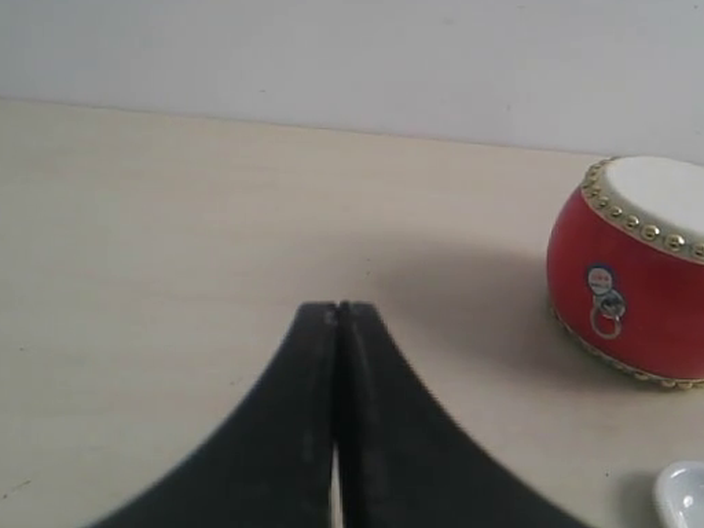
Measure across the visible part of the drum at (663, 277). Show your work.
Physical size ≈ 14.2 cm
Opposite edges: (631, 375), (700, 169)
Size in the image = √((700 − 631)² + (375 − 169)²) = 217 px
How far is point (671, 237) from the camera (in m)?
0.377
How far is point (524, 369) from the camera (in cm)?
41.7
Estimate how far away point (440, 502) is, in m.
0.063
